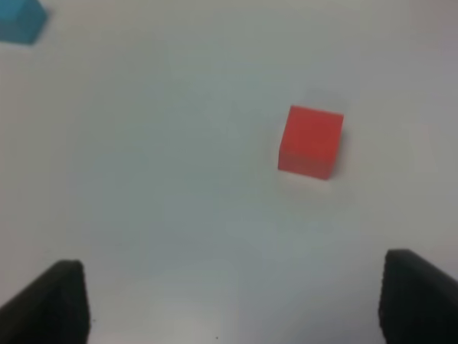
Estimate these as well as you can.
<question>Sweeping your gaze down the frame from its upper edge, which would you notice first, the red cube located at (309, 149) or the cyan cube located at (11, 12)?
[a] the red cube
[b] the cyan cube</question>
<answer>[b]</answer>
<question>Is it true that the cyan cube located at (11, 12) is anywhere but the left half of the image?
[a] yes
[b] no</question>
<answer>[b]</answer>
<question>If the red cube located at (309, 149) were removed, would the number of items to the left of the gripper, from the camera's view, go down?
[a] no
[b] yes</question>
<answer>[a]</answer>
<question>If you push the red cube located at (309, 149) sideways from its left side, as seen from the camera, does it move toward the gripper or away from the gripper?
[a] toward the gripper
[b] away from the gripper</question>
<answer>[b]</answer>
